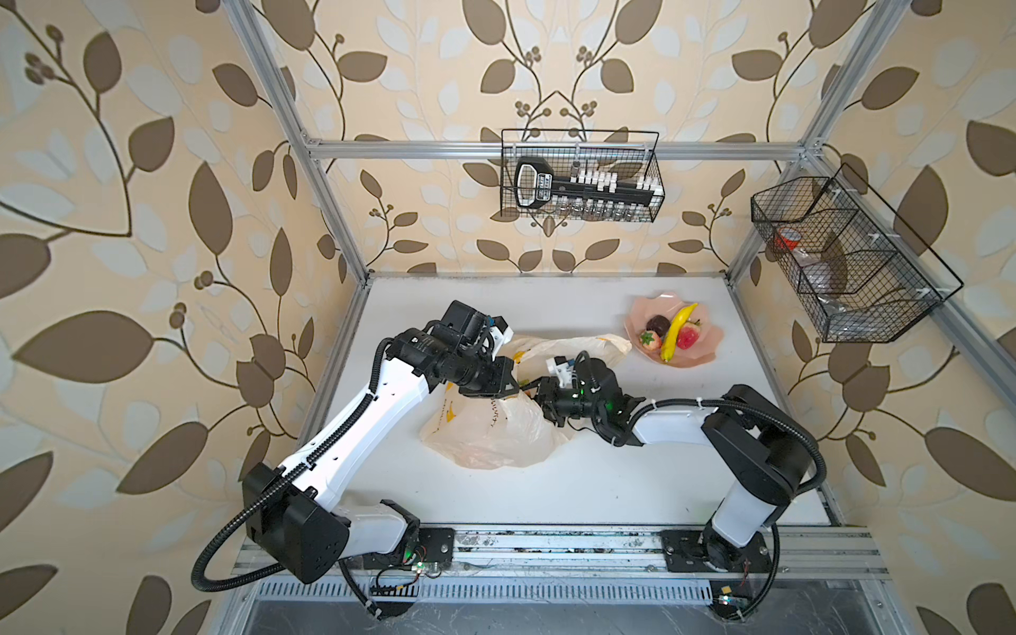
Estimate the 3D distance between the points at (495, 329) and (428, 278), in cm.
60.2
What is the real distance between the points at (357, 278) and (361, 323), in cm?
20.1
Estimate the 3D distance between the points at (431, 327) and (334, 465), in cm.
23.8
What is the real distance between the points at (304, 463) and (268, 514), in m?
0.092
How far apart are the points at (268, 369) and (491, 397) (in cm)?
52.5
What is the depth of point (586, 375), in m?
0.703
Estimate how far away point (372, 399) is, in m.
0.470
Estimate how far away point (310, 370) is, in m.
0.984
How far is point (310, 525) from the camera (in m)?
0.384
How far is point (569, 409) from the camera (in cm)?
76.9
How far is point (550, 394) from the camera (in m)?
0.767
